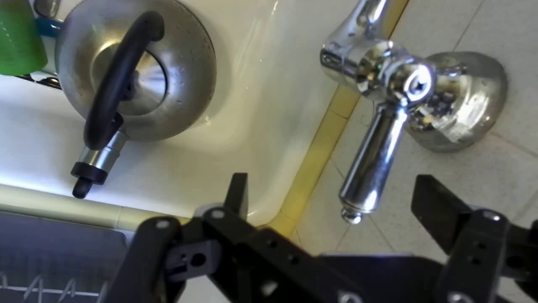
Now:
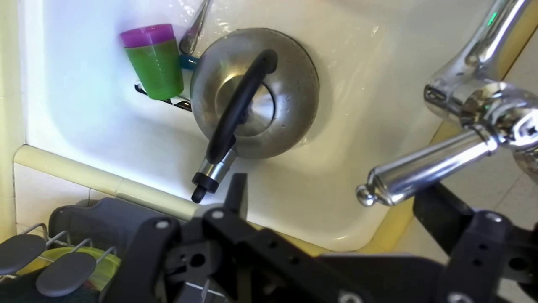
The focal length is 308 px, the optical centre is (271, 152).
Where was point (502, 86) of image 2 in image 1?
[390, 45]
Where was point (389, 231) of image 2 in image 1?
[295, 200]
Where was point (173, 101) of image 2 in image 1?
[35, 77]
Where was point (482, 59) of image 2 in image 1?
[371, 19]
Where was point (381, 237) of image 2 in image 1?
[288, 208]
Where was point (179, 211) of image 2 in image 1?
[57, 211]
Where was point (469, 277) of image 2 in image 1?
on the gripper
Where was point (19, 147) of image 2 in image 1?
out of view
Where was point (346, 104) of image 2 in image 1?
[246, 77]
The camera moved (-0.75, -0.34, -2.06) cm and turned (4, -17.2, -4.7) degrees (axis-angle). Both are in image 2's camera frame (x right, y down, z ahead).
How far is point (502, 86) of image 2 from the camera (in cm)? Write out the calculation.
Match in image 1: (390, 45)
Lens distortion: small
Without the rotation = (390, 45) rotated by (-4, 17.2, 4.7) degrees = (519, 67)
Shift in y = 67 - 86 = -19 px
Pixels from centre = 67 - 152 = -85 px
Depth = (focal length * move down - pixels from centre * move ahead) / shift = (308 * (-0.34) - (-85) * (-2.06)) / (-19) = (-104.72 - 175.1) / (-19) = -279.82 / (-19) = 14.7 cm
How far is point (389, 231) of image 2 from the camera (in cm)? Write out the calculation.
Match in image 1: (295, 200)
Lens distortion: small
Without the rotation = (295, 200) rotated by (-4, 17.2, 4.7) degrees = (389, 233)
Shift in y = 233 - 231 = 2 px, too small to triangulate
Estimated depth: about 39.2 cm
